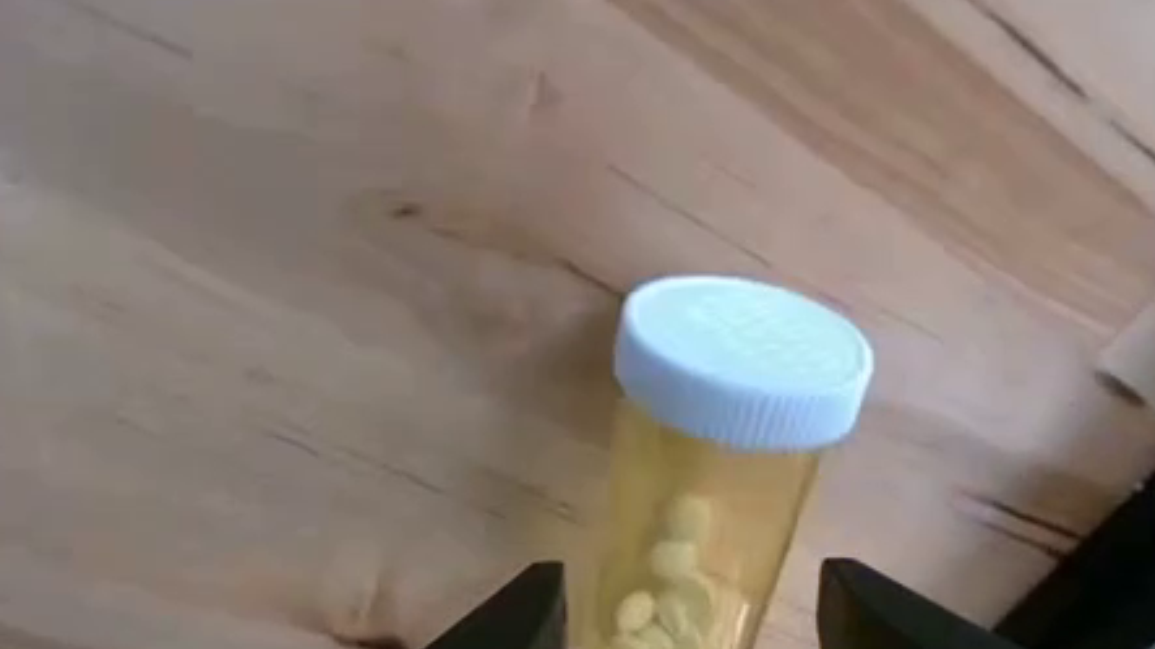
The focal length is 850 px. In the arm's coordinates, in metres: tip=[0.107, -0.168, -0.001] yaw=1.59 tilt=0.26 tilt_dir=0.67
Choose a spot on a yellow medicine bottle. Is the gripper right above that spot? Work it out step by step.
Yellow medicine bottle: pixel (684, 592)
Going straight down, the gripper lands at: (700, 573)
Gap right in the image ≈ -0.002 m
Gap up in the image ≈ -0.003 m
Image right, in the arm's axes = (cos(yaw), sin(yaw)) = (cos(1.59), sin(1.59)) = (-0.019, 1.000)
Image up, in the arm's axes = (-sin(yaw), cos(yaw)) = (-1.000, -0.019)
Move = gap right × image right + gap up × image up = -0.002 × (-0.019, 1.000) + (-0.003) × (-1.000, -0.019) = (0.003, -0.002) m
New position = tip + move = (0.107, -0.168) + (0.003, -0.002) = (0.110, -0.170) m
Distance to move = √(0.003² + (-0.002)²) = 0.004 m
Lined up (within 0.02 m)? 0.004 < 0.02, so yes
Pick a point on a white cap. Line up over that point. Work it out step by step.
White cap: pixel (741, 363)
Going straight down, the gripper lands at: (700, 573)
Gap right in the image ≈ 0.003 m
Gap up in the image ≈ 0.033 m
Image right, in the arm's axes = (cos(yaw), sin(yaw)) = (cos(1.59), sin(1.59)) = (-0.019, 1.000)
Image up, in the arm's axes = (-sin(yaw), cos(yaw)) = (-1.000, -0.019)
Move = gap right × image right + gap up × image up = 0.003 × (-0.019, 1.000) + 0.033 × (-1.000, -0.019) = (-0.033, 0.002) m
New position = tip + move = (0.107, -0.168) + (-0.033, 0.002) = (0.074, -0.166) m
Distance to move = √((-0.033)² + 0.002²) = 0.033 m
Lined up to begin with (within 0.02 m)? 0.033 ≥ 0.02, so no
